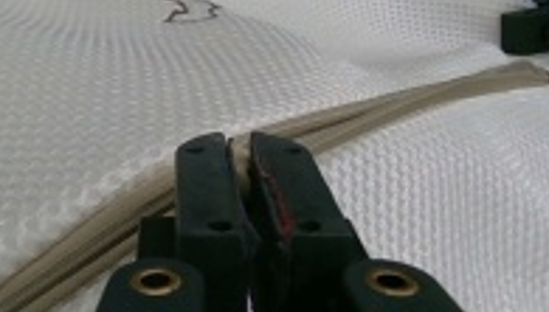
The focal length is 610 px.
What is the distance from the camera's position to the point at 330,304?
0.265 ft

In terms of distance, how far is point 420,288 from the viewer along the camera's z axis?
75mm

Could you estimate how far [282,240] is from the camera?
82 mm

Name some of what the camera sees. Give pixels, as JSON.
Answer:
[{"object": "zipper", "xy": [426, 102]}]

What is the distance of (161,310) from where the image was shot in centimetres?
6.7

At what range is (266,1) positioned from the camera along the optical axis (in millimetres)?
333

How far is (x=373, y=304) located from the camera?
0.07 meters

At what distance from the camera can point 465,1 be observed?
1.144 ft
